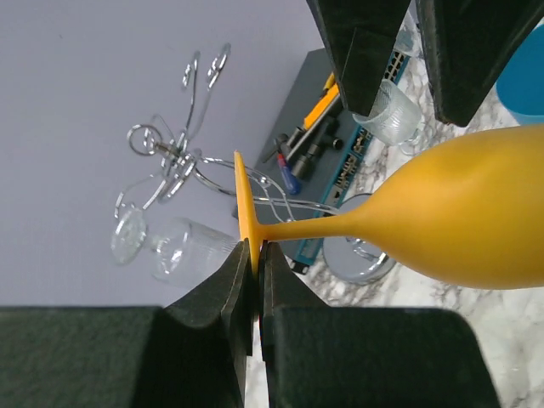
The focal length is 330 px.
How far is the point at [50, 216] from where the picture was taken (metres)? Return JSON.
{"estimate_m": 0.633}

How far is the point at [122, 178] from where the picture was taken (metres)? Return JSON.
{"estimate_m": 0.686}

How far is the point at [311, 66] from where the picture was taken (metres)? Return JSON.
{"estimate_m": 0.764}

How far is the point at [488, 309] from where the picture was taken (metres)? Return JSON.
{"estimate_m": 0.359}

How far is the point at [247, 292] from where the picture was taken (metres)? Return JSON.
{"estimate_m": 0.103}

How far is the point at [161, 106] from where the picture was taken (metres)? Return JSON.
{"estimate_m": 0.696}

